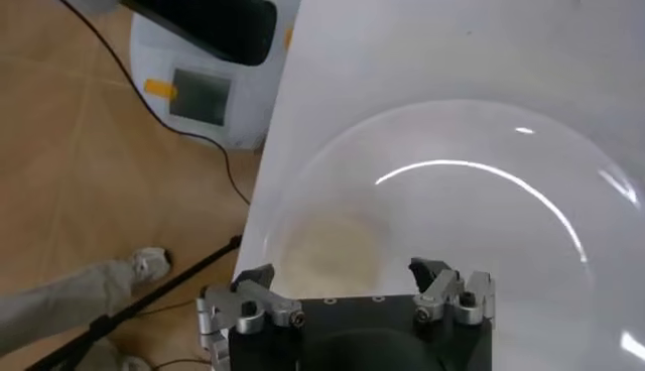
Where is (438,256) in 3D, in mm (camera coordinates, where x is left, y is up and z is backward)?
(-97, -58, -286)

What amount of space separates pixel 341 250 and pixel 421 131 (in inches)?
4.93

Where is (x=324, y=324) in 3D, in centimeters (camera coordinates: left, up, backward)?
(0.1, -5.7, -14.2)

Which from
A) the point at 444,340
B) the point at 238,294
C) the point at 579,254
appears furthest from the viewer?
the point at 579,254

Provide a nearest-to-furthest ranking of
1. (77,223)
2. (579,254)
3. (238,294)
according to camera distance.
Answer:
(238,294) → (579,254) → (77,223)

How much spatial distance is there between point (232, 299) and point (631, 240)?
0.302m

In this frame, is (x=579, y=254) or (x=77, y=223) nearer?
(x=579, y=254)

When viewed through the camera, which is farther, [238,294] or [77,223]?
[77,223]

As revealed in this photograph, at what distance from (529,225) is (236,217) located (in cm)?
101.6

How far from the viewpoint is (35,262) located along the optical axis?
128.9cm

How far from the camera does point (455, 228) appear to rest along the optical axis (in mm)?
286

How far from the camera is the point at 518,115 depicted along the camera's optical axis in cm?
27.5

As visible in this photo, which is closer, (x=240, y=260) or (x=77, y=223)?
(x=240, y=260)

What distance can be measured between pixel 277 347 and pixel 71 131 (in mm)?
1541

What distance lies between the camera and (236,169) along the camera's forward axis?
46.20 inches

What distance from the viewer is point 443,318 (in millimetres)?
147

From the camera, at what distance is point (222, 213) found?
117.7 centimetres

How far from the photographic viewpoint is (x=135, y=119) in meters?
1.244

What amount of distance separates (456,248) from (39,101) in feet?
5.463

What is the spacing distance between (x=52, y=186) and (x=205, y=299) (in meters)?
1.504

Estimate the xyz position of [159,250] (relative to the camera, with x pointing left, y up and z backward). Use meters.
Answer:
(0.598, -0.219, -1.194)

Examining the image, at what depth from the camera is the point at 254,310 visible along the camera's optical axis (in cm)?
14.7

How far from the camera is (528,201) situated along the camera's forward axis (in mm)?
277
